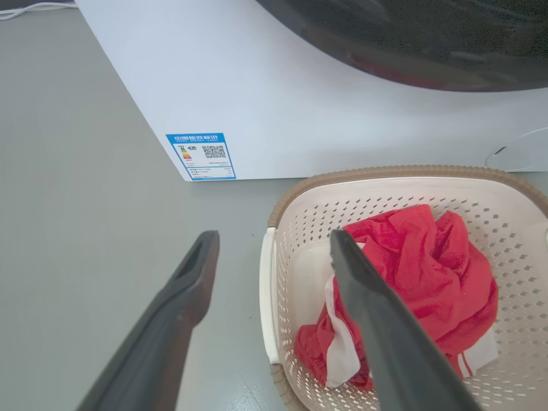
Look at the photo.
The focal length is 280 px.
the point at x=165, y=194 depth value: 47.4 centimetres
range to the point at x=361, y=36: 19.5 centimetres
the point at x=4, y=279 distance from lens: 42.9 centimetres
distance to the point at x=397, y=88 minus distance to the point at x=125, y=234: -18.0 centimetres
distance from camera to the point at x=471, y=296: 28.6 centimetres
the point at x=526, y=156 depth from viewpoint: 39.2 centimetres
